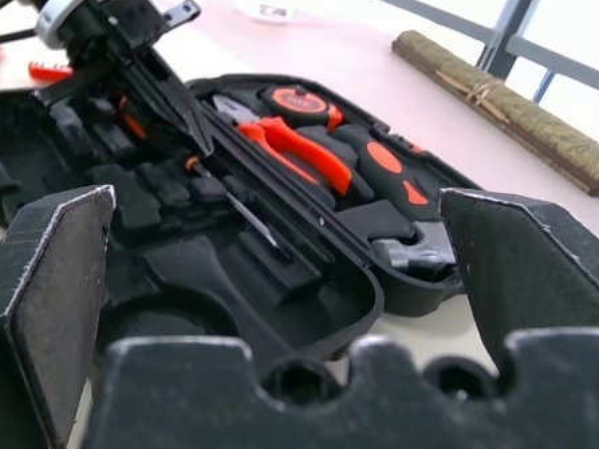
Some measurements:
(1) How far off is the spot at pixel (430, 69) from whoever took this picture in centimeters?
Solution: 68.3cm.
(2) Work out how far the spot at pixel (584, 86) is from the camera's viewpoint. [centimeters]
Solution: 89.3cm.
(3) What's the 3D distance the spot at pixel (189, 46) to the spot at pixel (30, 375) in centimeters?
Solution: 53.3cm.
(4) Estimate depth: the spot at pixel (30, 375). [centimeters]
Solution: 6.0cm.
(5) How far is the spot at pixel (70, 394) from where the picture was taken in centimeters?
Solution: 7.1cm.
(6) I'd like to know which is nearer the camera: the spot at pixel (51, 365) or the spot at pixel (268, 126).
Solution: The spot at pixel (51, 365).
